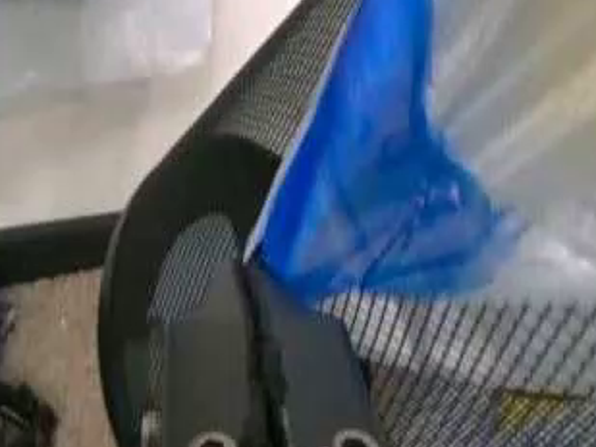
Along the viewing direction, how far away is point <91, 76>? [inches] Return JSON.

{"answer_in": 13.1}

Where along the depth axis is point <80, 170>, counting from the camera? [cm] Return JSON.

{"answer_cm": 47.9}

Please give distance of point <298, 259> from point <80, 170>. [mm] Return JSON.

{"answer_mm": 386}

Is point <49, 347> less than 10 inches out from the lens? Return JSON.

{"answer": false}

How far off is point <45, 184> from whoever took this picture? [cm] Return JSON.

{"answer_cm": 46.5}

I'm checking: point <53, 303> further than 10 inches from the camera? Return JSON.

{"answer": true}

